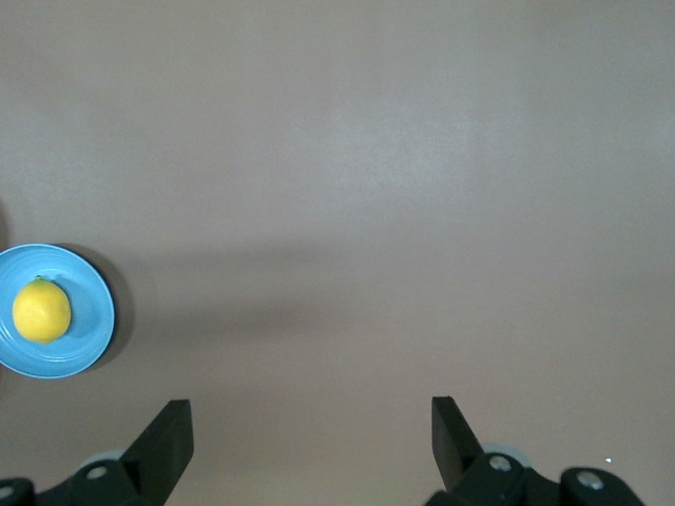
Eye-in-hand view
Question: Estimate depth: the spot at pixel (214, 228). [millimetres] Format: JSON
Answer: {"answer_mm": 591}

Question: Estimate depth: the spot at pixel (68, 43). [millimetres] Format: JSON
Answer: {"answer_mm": 551}

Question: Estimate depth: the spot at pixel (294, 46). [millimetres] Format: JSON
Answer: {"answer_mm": 558}

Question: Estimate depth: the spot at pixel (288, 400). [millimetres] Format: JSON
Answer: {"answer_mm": 630}

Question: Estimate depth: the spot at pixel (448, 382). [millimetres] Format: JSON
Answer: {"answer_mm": 631}

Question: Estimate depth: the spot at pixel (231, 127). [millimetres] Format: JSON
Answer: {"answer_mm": 571}

